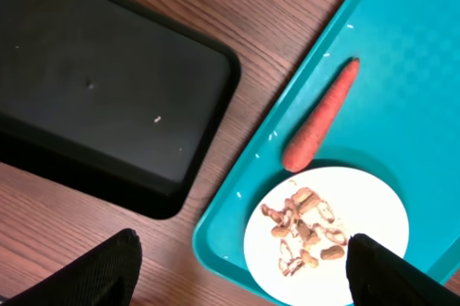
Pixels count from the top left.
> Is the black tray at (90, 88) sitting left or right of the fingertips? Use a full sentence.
To reach the black tray at (90, 88), the hand has to go left.
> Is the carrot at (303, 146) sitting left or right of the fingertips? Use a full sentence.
To reach the carrot at (303, 146), the hand has to go right.
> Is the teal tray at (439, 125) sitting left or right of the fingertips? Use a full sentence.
To reach the teal tray at (439, 125), the hand has to go right.
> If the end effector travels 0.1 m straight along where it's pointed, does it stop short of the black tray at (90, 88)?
yes
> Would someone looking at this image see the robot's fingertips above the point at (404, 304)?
Yes.
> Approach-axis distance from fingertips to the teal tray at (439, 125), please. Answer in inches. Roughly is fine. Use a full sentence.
For the fingertips to be even with the teal tray at (439, 125), the arm must advance 9 in.
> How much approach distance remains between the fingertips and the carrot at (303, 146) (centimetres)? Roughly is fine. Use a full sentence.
Looking down the gripper's axis, the fingertips are behind the carrot at (303, 146) by 20 cm.
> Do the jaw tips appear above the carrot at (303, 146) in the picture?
No.
